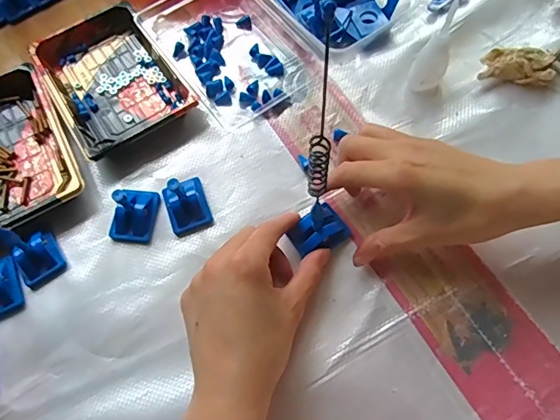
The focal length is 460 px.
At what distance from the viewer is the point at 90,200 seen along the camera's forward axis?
407mm

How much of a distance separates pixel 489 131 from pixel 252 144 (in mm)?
211

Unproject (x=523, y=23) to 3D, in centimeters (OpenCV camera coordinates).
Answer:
(24.3, -18.7, 45.1)

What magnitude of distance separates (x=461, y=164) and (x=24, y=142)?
382 millimetres

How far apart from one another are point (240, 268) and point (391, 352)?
129 millimetres

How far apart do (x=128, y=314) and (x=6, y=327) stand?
9.6cm

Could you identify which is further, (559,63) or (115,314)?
(559,63)

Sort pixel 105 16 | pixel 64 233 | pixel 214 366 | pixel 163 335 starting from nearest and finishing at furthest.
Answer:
pixel 214 366 → pixel 163 335 → pixel 64 233 → pixel 105 16

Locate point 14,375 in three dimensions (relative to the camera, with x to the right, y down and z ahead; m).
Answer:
(-0.196, 0.121, 0.351)

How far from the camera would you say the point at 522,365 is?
32.9 centimetres

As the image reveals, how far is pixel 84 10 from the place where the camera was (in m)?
0.504

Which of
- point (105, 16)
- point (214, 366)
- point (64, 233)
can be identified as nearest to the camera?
point (214, 366)

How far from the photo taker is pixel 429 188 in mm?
309

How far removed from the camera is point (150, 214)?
0.390m

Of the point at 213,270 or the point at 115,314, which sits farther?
the point at 115,314

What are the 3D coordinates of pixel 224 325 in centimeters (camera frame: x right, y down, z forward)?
(-3.6, 7.3, 30.0)

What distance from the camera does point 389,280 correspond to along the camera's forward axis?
35.9 centimetres

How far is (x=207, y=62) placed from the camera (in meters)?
0.453

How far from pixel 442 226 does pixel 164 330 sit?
0.218m

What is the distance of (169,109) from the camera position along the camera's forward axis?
43.7 centimetres

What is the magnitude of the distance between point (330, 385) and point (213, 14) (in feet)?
1.253

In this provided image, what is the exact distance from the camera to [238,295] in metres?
0.301

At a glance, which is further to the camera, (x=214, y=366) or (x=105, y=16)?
(x=105, y=16)
